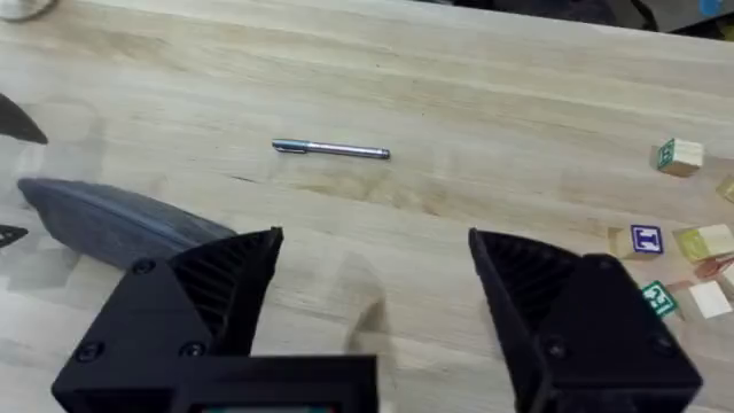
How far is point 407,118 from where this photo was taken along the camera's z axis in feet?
1.713

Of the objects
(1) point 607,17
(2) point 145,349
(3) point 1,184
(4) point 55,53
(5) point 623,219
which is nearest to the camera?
(2) point 145,349

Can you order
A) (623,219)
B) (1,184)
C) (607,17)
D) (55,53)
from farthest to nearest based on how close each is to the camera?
(607,17), (55,53), (1,184), (623,219)

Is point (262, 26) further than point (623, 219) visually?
Yes

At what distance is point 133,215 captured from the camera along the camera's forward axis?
385 mm

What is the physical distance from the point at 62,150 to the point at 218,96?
0.672 ft

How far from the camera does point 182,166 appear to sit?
51.2cm

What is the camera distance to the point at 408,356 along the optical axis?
1.374ft

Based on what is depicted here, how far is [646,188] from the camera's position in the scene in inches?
18.63

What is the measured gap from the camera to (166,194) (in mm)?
499

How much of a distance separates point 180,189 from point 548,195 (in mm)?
429

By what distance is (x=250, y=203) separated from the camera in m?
0.489

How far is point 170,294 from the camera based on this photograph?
127 mm

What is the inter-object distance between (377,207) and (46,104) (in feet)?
1.531

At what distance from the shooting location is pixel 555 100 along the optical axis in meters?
0.523

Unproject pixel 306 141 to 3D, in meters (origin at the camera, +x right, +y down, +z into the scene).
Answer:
(-0.079, -0.071, 0.510)

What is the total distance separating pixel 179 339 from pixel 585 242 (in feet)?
1.455

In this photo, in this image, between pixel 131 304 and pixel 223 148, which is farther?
pixel 223 148

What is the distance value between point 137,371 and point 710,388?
498mm

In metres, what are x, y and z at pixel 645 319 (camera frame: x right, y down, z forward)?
(0.074, 0.032, 0.114)

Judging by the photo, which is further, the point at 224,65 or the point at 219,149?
the point at 224,65

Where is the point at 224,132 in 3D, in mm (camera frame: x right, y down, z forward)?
(-186, -85, 528)

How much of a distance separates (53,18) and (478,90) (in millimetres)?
622
